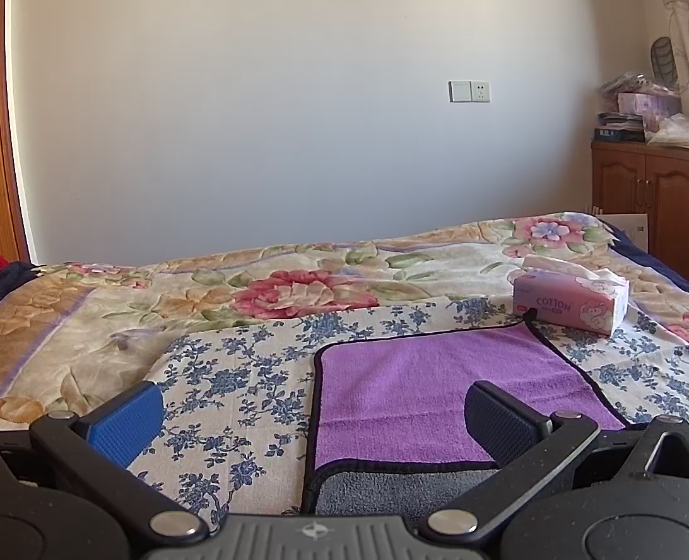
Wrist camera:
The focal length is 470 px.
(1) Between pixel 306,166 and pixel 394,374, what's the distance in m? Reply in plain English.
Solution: From pixel 306,166 to pixel 394,374 it is 1.431m.
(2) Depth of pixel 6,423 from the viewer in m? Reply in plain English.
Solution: Measured from the camera, pixel 6,423 is 0.449m away.
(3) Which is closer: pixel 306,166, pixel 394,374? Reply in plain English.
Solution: Comparing pixel 306,166 with pixel 394,374, the nearer to the camera is pixel 394,374.
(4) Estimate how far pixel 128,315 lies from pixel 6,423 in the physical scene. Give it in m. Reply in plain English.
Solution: As the crow flies, pixel 6,423 to pixel 128,315 is 0.369m.
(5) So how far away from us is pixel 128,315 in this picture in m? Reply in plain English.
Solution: The picture puts pixel 128,315 at a depth of 0.800m.
